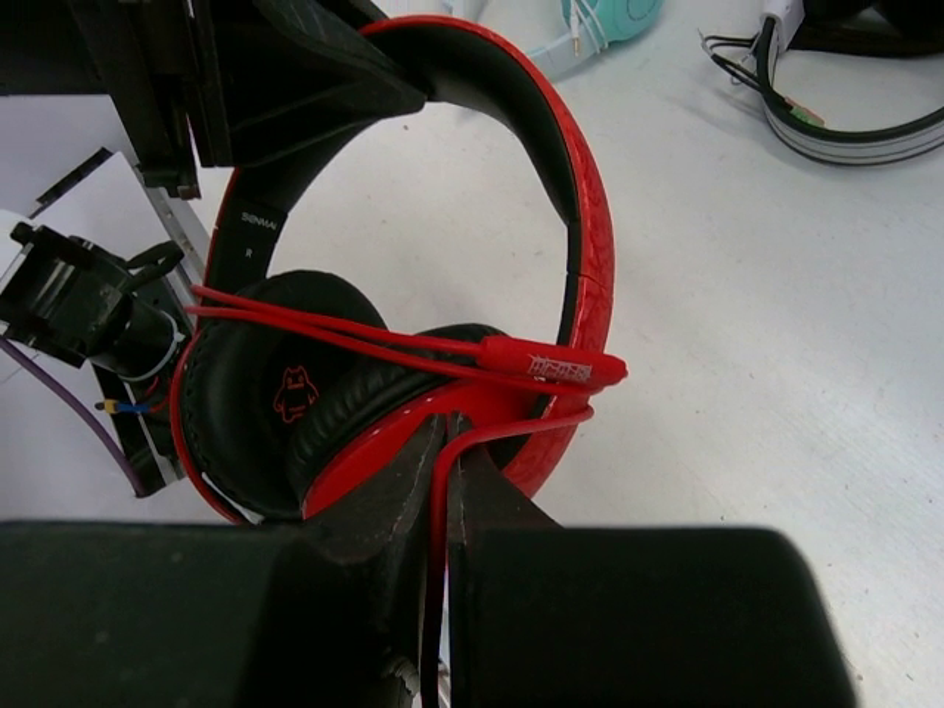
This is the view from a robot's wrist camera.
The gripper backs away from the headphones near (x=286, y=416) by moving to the right.
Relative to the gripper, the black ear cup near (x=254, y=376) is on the left.
